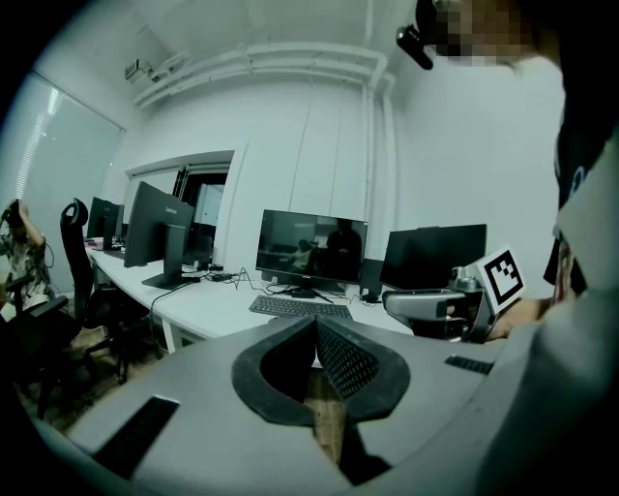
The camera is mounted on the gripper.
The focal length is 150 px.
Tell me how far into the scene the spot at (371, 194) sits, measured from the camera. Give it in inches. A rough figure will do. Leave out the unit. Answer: 40
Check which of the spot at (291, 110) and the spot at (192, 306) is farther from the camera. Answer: spot at (291, 110)
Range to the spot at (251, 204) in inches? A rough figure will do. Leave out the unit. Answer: 42
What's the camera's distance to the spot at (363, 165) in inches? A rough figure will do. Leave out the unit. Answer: 39
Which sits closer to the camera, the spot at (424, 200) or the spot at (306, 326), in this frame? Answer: spot at (306, 326)
